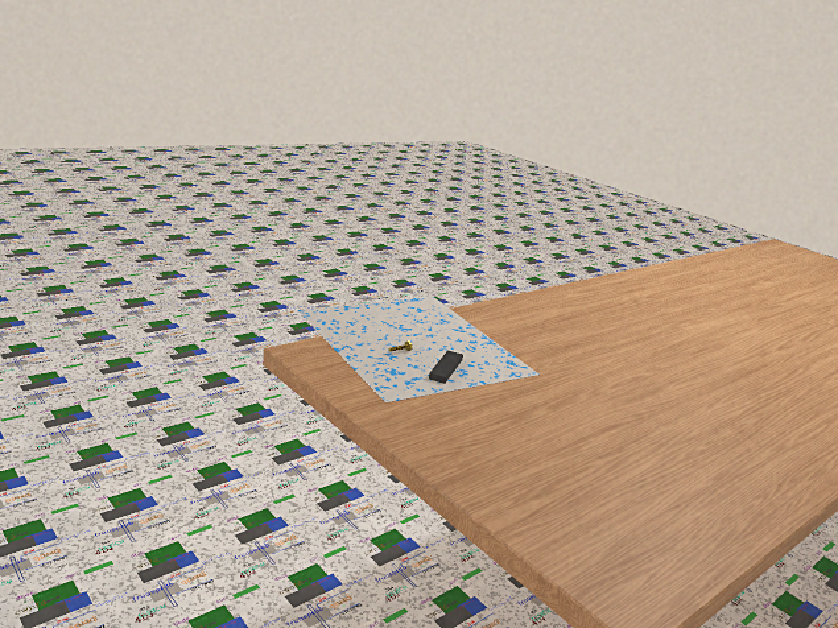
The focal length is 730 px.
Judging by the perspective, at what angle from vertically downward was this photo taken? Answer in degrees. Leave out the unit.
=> 67
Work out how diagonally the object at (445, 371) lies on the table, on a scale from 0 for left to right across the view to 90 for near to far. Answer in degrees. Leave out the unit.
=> 70
